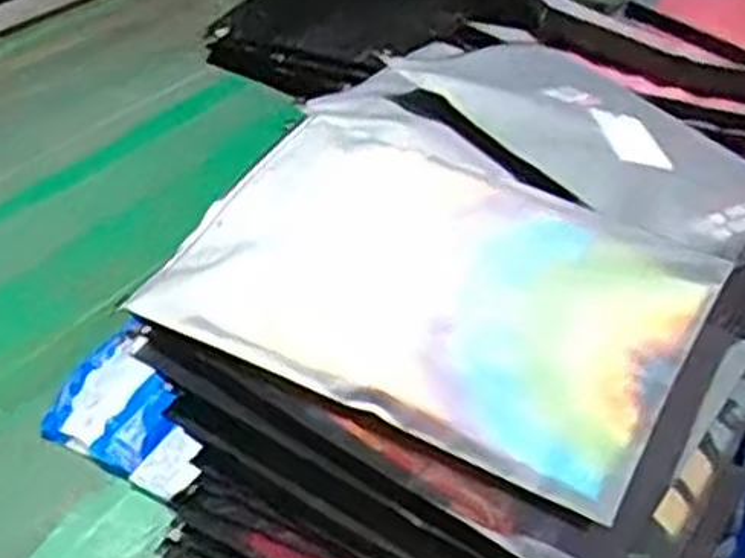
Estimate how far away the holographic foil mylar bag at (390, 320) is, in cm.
67.2
